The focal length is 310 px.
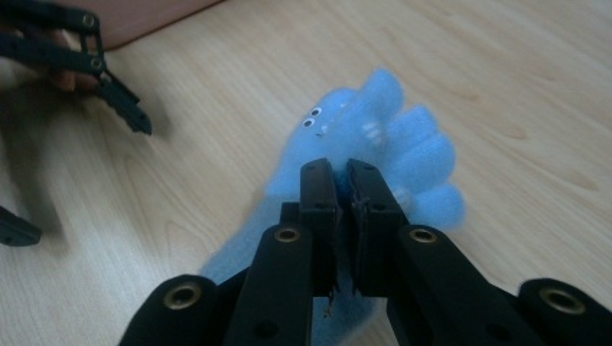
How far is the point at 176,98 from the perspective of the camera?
9.12 inches

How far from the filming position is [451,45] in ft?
0.843

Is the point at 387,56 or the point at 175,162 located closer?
the point at 175,162

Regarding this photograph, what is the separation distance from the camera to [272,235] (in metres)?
0.072

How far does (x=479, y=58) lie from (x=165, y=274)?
0.275m

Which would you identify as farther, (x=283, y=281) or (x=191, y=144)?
(x=191, y=144)

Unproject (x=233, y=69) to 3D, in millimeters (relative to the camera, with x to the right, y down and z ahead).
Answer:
(-56, -80, 244)

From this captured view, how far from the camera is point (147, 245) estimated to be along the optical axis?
0.183m

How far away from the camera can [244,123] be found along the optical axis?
221 millimetres

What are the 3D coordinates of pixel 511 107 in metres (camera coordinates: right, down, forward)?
(0.151, -0.048, 0.228)

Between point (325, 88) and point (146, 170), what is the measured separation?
0.138 metres

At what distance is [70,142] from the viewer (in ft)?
0.705

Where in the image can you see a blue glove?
(383, 137)

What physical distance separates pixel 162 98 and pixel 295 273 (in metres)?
0.213

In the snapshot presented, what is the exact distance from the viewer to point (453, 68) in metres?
0.245

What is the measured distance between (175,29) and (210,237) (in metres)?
0.187

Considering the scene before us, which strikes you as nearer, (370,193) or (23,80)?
(370,193)

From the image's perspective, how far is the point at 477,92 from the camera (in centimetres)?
23.4
